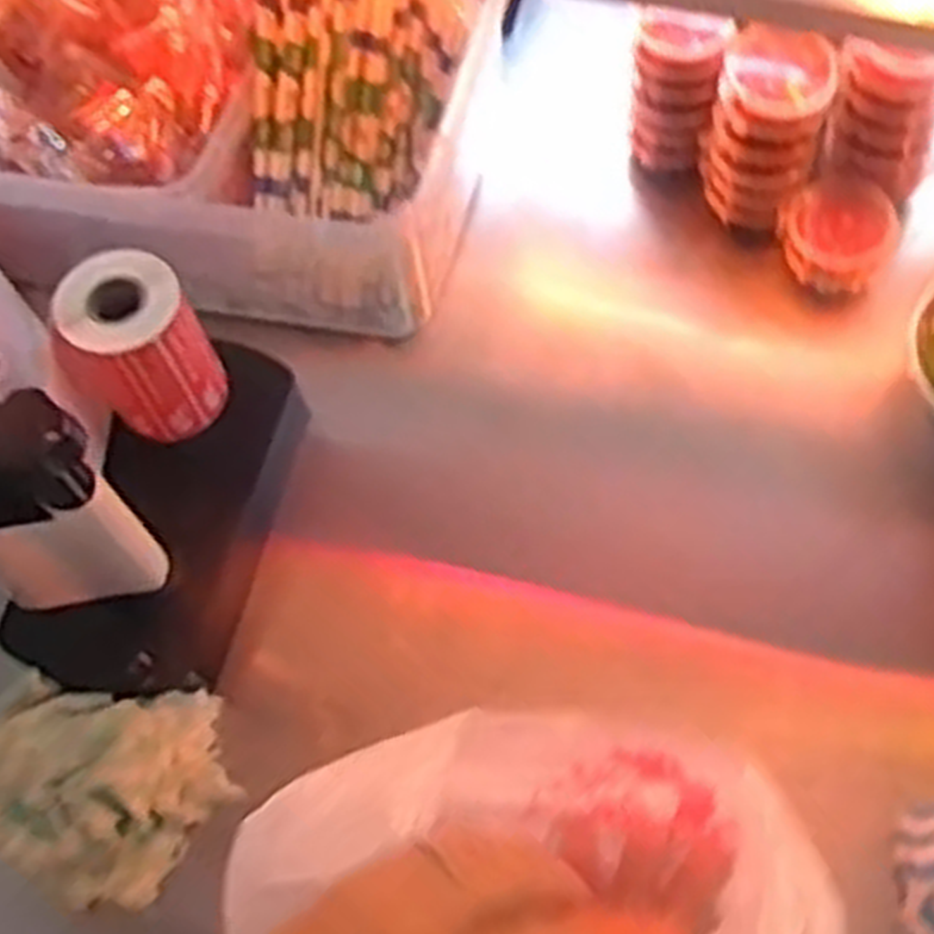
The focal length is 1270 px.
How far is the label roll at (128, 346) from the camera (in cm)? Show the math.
Edge pixels: (88, 257), (183, 440)
True size ≈ 11.0 cm
Size in pixels = sqrt((183 - 88)^2 + (440 - 257)^2) = 206 px
Distance = focal length * true size / size in pixels = 1270 * 11.0 / 206 = 67.8 cm
